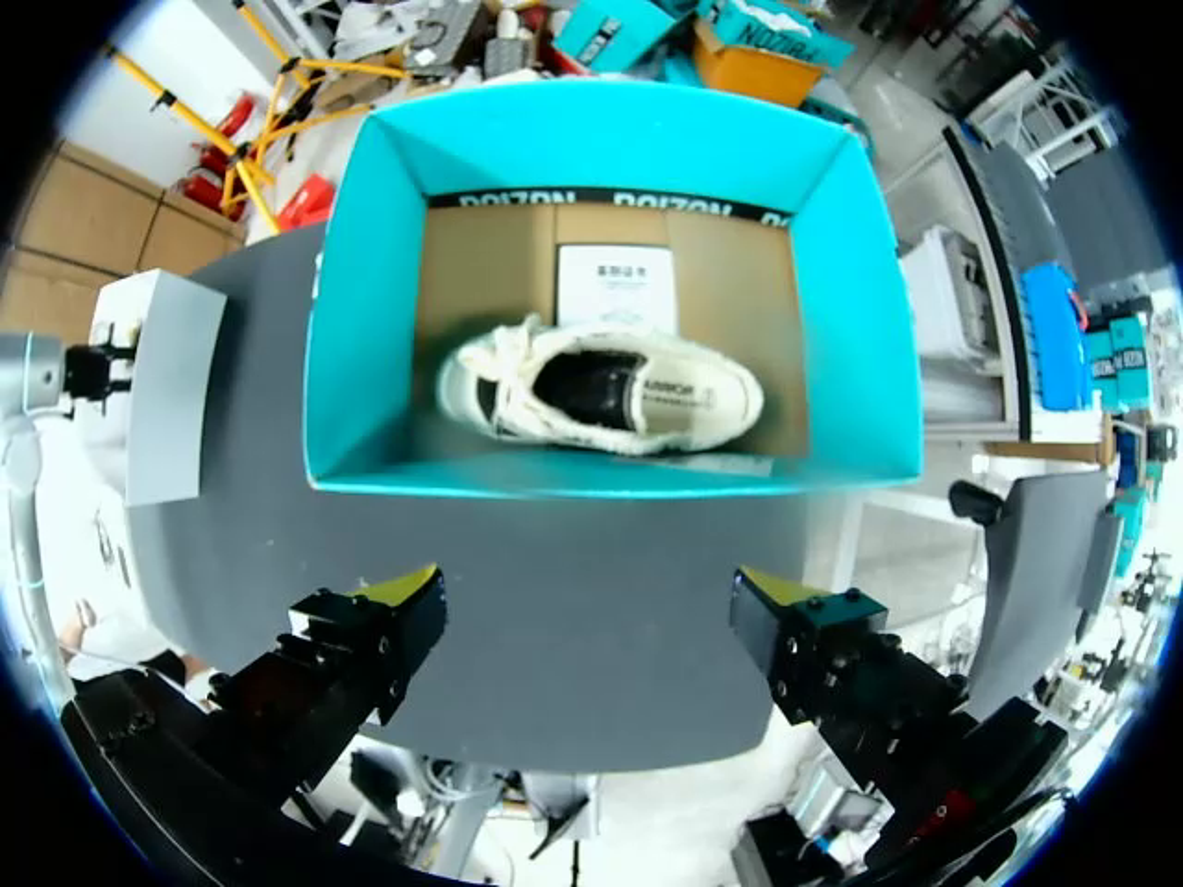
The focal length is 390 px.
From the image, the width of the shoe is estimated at 8.4cm.
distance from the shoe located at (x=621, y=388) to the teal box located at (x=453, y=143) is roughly 25.4cm
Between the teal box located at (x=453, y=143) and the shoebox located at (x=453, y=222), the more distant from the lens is the shoebox.
